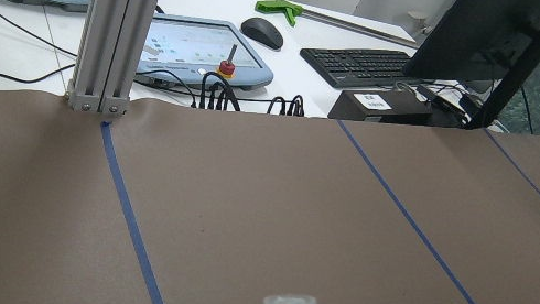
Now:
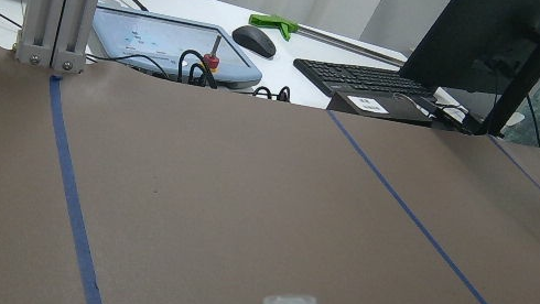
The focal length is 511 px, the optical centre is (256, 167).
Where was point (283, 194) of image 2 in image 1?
[307, 219]
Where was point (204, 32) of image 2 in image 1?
[216, 31]
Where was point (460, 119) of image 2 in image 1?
[457, 101]
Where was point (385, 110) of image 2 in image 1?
[388, 105]
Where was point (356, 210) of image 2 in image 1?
[368, 228]
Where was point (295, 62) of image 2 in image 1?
[302, 52]
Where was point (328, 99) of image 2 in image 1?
[335, 93]
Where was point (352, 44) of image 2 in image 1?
[353, 24]
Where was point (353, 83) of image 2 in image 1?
[356, 71]
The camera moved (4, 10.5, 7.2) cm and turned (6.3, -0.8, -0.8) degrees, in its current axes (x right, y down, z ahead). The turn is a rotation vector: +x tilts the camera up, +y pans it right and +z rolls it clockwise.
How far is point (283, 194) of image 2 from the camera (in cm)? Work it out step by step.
Same point in image 1: (307, 219)
Lens distortion: small
Corrected for the turn = (307, 219) rotated by (-6.3, 0.8, 0.8) degrees = (314, 278)
Shift in y = 278 - 194 = 84 px
Pixels from centre = 278 - 167 = 111 px
Depth = (focal length * move down - pixels from centre * move ahead) / shift = (511 * 10.5 - 111 * 7.2) / 84 = (5365.5 - 799.2) / 84 = 4566.3 / 84 = 54.4 cm
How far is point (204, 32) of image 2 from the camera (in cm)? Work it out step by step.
Same point in image 1: (216, 31)
Lens distortion: small
Corrected for the turn = (216, 31) rotated by (-6.3, 0.8, 0.8) degrees = (225, 89)
Shift in y = 89 - 32 = 57 px
Pixels from centre = 89 - 167 = -78 px
Depth = (focal length * move down - pixels from centre * move ahead) / shift = (511 * 10.5 - (-78) * 7.2) / 57 = (5365.5 - (-561.6)) / 57 = 5927.1 / 57 = 104.0 cm
